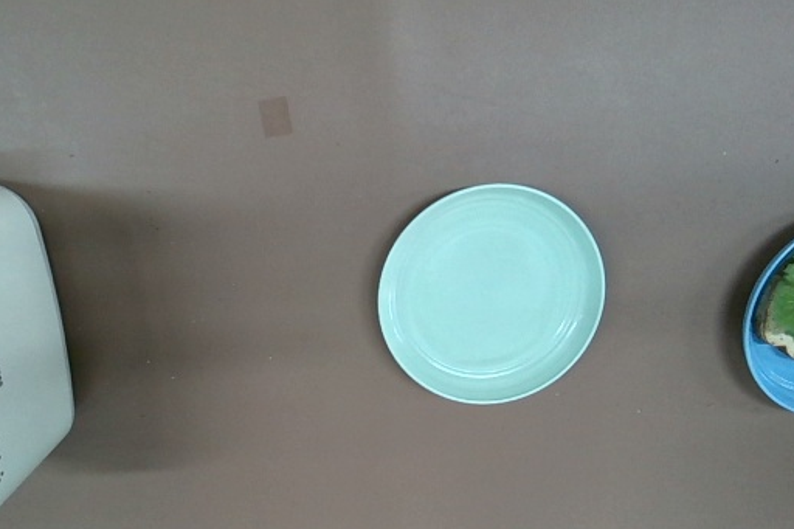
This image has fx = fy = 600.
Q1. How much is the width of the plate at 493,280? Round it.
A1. ~20 centimeters.

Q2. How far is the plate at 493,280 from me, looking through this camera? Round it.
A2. ~54 centimeters.

